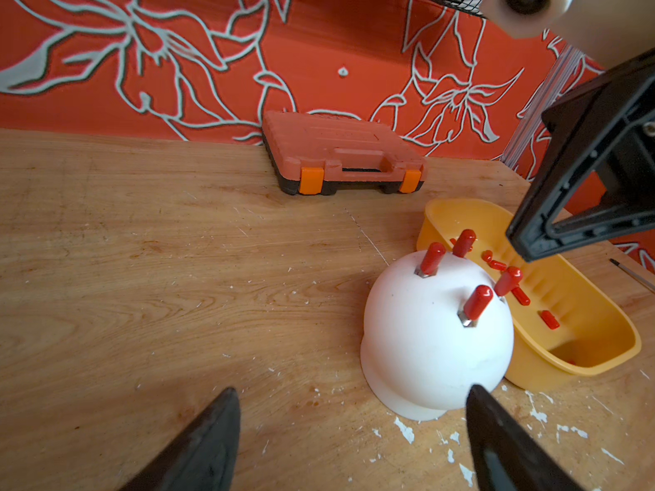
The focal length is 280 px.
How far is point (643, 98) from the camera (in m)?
0.12
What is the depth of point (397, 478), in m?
0.20
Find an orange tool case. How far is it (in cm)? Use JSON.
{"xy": [327, 154], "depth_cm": 43.1}
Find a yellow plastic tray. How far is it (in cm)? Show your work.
Location: (594, 341)
Opposite edges: (464, 199), (587, 376)
Apparent size = √((587 - 464)² + (376 - 199)²) = 216 px
True size ≈ 24.9 cm
Depth = focal length · true size / apparent size = 280 · 24.9 / 216 = 32.3 cm
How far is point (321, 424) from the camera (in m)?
0.22
